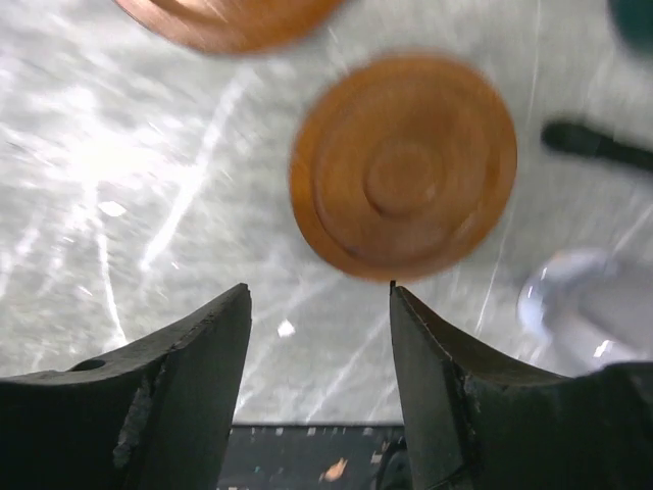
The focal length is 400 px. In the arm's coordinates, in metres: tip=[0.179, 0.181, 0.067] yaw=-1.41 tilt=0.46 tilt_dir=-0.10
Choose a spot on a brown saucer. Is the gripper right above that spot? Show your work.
Brown saucer: at (404, 163)
Going straight down, the gripper lands at: (310, 235)
Offset right in the picture ≈ 0.045 m
Offset up in the picture ≈ 0.033 m
Picture right, in the arm's axes = (cos(yaw), sin(yaw)) = (cos(-1.41), sin(-1.41)) = (0.160, -0.987)
Picture up, in the arm's axes = (-sin(yaw), cos(yaw)) = (0.987, 0.160)
Move = offset right × picture right + offset up × picture up = 0.045 × (0.160, -0.987) + 0.033 × (0.987, 0.160) = (0.040, -0.039) m
Goal = tip + move = (0.179, 0.181) + (0.040, -0.039) = (0.219, 0.142) m
Distance to move = √(0.040² + (-0.039)²) = 0.056 m
Lined up (within 0.02 m)? 0.056 ≥ 0.02, so no
